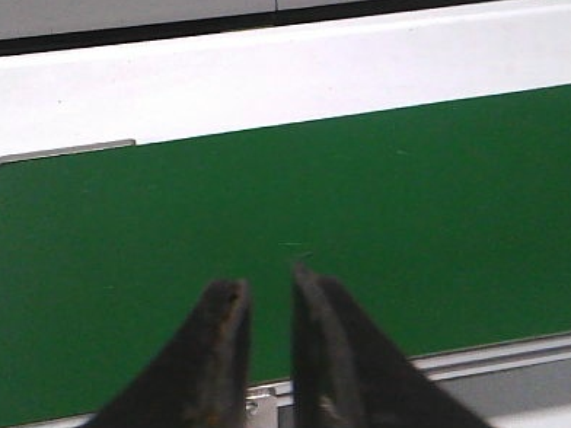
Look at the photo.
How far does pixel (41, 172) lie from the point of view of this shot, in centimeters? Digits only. 37.6
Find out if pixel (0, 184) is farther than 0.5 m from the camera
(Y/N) N.
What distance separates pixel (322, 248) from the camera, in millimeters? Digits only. 341
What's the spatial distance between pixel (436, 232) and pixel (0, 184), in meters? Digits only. 0.224
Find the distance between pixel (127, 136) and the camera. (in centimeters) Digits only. 48.8
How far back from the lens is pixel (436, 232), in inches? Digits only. 13.6
